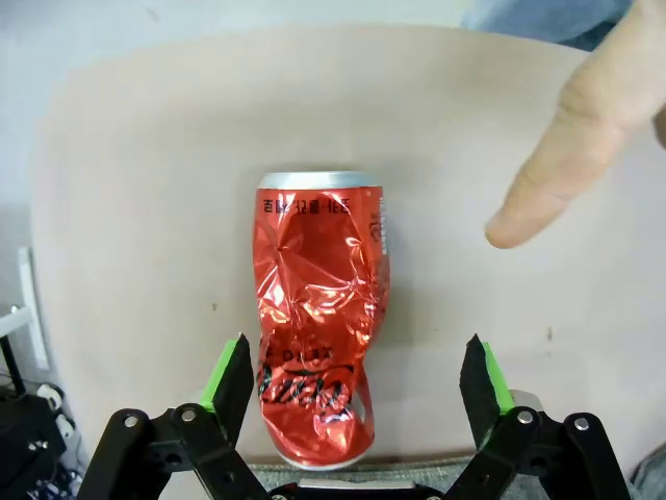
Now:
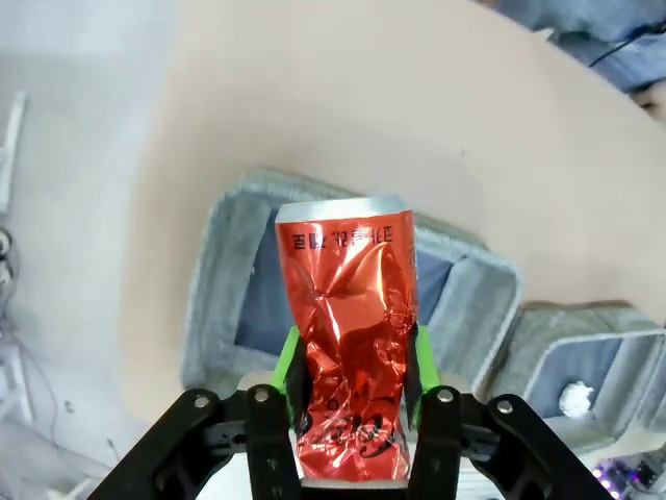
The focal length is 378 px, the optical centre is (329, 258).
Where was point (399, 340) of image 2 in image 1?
moved
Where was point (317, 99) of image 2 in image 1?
hidden
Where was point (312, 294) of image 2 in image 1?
moved
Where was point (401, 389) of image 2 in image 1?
moved
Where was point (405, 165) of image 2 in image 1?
[509, 314]
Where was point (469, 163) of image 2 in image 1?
[598, 256]
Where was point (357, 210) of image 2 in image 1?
moved
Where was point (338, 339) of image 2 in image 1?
moved
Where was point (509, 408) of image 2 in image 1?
on the gripper
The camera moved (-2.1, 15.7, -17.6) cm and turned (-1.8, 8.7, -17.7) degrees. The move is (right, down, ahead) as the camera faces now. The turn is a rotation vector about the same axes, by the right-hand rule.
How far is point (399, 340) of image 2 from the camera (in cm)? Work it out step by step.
In image 1: it moved, so can't triangulate
Depth by eye ≈ 13.4 cm
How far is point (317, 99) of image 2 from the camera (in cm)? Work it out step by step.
In image 1: hidden, so can't triangulate
Depth by eye ≈ 36.9 cm
